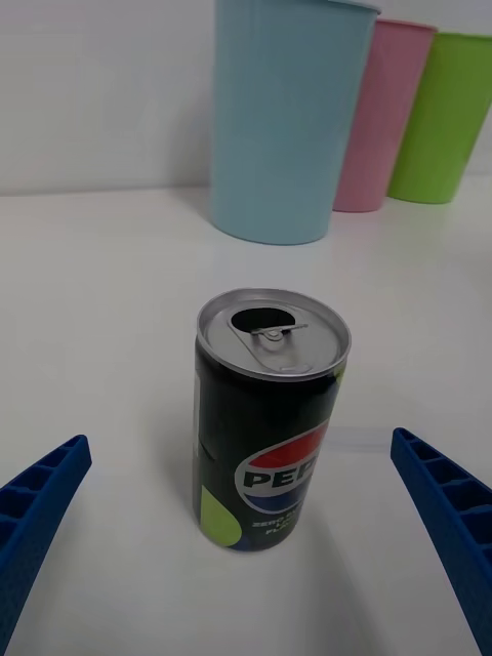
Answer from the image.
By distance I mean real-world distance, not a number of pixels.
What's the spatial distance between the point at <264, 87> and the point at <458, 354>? Around 0.290m.
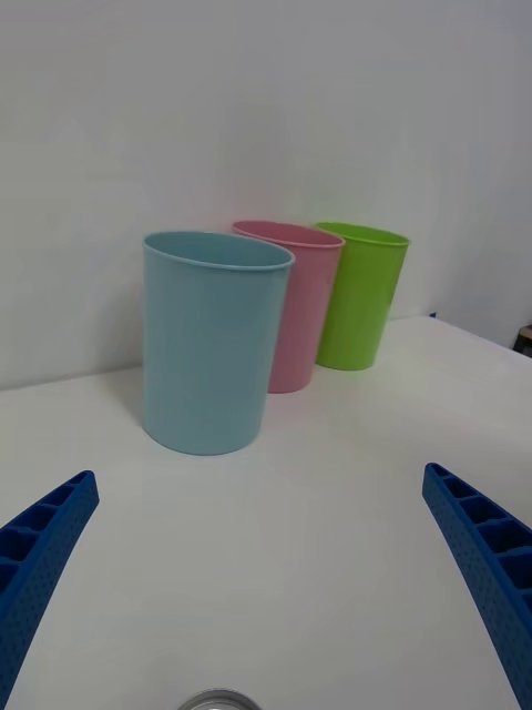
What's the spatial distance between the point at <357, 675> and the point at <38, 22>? Around 0.646m.
